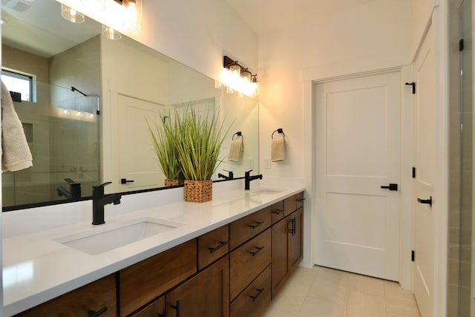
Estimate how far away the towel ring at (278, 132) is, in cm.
273.8
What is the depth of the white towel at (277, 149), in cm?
268.2
